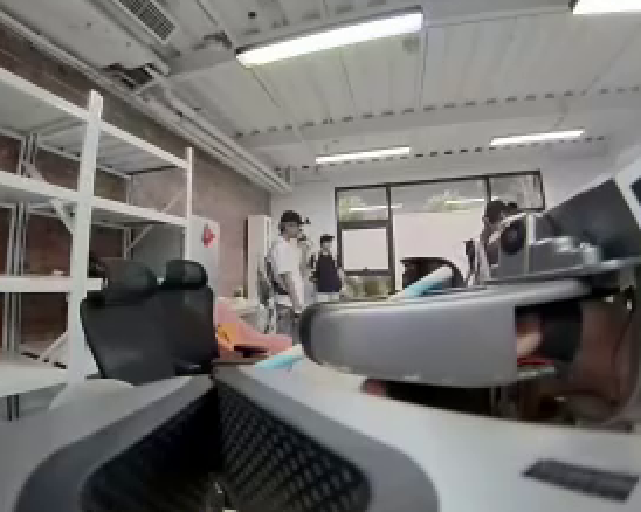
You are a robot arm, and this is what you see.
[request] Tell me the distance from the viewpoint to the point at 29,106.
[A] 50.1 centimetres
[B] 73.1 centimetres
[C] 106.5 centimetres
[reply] [C]
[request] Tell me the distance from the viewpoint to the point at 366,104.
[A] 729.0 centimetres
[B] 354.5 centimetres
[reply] [B]
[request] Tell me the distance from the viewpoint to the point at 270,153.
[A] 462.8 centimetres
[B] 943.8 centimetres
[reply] [A]
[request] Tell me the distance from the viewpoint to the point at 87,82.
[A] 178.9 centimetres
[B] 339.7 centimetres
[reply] [A]
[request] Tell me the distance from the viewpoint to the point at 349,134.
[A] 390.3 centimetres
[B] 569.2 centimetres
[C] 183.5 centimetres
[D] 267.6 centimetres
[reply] [A]
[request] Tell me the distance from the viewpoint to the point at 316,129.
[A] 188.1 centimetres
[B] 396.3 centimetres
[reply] [B]
